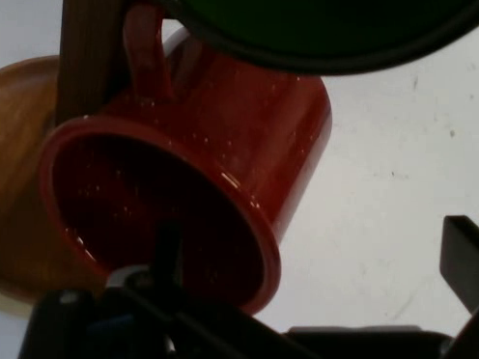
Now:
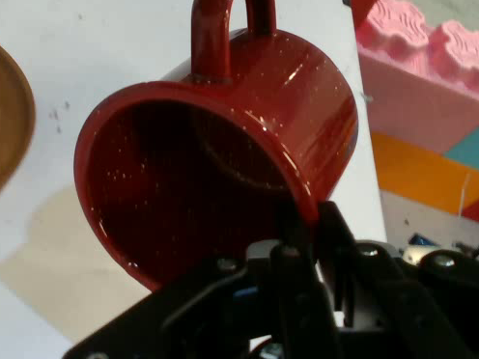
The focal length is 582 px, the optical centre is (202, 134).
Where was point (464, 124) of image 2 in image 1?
out of view
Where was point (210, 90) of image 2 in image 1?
moved
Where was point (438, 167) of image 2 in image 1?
out of view
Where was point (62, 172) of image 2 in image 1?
hidden
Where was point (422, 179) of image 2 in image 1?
out of view
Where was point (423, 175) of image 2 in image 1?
out of view
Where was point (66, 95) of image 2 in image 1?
hidden
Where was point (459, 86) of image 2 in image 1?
out of view
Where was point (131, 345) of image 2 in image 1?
on the gripper
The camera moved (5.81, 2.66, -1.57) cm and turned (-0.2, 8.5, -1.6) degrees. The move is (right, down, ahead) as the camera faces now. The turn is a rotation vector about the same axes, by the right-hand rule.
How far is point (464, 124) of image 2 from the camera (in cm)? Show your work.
Same point in image 1: out of view, so can't triangulate
Depth ~ 107.4 cm
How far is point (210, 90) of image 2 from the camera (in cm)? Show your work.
Same point in image 1: it moved, so can't triangulate
Depth ~ 17.1 cm
